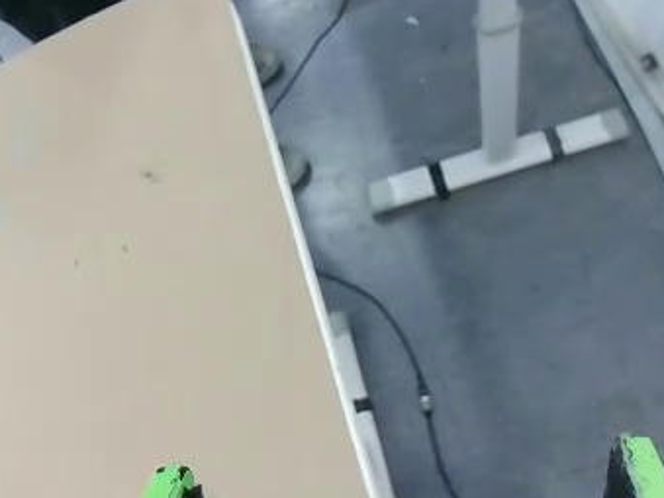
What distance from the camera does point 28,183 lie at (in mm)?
415

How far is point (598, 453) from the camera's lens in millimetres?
1147

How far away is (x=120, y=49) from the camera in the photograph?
436mm

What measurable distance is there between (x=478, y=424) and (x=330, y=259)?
415 millimetres

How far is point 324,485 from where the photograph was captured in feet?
1.092

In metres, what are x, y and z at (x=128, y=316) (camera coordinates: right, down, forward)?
(-0.112, 0.037, 0.376)

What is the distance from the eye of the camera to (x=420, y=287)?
129.4cm

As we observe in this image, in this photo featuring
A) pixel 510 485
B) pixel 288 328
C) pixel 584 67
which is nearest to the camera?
pixel 288 328

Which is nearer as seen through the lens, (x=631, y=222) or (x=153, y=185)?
(x=153, y=185)

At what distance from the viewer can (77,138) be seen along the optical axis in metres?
0.419

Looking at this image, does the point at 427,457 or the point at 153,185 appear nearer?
the point at 153,185

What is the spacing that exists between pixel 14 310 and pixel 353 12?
51.69 inches

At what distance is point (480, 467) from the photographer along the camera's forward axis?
117.3cm

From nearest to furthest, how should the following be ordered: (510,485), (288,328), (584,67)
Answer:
(288,328)
(510,485)
(584,67)

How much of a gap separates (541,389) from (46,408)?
100.2cm

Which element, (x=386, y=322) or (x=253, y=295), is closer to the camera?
(x=253, y=295)

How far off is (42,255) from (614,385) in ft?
3.485

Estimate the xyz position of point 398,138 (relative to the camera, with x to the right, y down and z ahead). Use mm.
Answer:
(135, -226, 1419)

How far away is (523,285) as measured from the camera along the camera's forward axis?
1.262 m

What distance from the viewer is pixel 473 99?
1430 mm

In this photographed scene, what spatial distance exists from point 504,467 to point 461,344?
23.5 cm

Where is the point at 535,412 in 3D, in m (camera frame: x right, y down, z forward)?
(0.361, 0.287, 1.189)

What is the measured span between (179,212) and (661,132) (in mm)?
1147
